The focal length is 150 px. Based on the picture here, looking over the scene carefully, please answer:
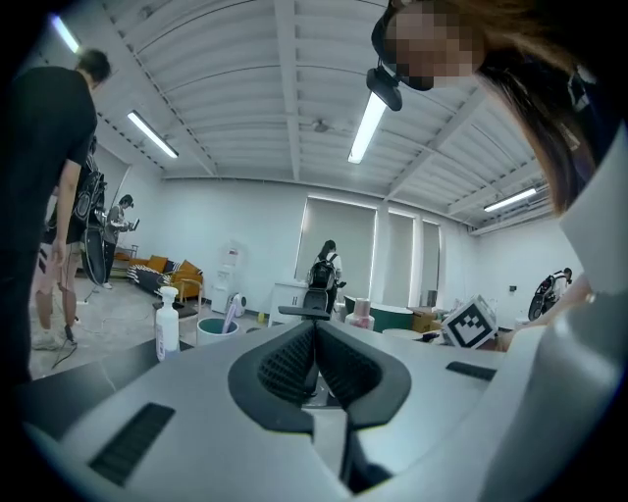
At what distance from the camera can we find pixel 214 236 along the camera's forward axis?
3008 millimetres

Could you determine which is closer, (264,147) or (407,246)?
(264,147)

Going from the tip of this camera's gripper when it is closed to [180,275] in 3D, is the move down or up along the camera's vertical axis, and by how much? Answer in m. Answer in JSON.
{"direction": "down", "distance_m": 0.440}

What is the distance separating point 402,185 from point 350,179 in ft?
3.702

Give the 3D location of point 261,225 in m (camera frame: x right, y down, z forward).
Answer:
(-1.156, -0.530, 3.116)

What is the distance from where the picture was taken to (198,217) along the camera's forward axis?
302.5 centimetres

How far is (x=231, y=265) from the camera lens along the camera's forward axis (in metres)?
2.744

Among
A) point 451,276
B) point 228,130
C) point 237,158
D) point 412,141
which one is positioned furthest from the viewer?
point 451,276

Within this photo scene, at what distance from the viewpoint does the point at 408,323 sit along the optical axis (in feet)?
7.369

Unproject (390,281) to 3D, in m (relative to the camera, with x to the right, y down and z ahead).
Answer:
(1.778, 0.749, 3.227)

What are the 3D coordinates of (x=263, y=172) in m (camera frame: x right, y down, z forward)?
(-1.158, -1.782, 3.050)

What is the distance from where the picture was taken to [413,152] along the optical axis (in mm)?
1935

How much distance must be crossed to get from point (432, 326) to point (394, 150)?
313.5 centimetres

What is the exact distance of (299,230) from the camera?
3.181m

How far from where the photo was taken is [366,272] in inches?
127.02

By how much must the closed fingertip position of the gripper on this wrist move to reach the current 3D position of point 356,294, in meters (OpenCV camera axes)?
(0.928, 0.936, 3.033)

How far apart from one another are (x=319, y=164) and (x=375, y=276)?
268.1 centimetres

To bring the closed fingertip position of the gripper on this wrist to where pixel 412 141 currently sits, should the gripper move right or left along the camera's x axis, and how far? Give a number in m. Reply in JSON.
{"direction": "right", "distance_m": 1.339}

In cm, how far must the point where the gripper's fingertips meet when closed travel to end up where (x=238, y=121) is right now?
291.4

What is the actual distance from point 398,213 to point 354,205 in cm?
121.0

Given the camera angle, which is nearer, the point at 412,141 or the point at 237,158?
the point at 412,141

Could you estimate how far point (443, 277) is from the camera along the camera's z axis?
10.600 ft

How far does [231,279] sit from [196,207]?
2141 millimetres

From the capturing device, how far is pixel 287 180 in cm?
310.9

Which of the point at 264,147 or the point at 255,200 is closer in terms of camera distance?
the point at 264,147

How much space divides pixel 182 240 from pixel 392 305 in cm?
534.9

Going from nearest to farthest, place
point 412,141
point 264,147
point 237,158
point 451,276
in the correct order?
point 412,141, point 264,147, point 237,158, point 451,276
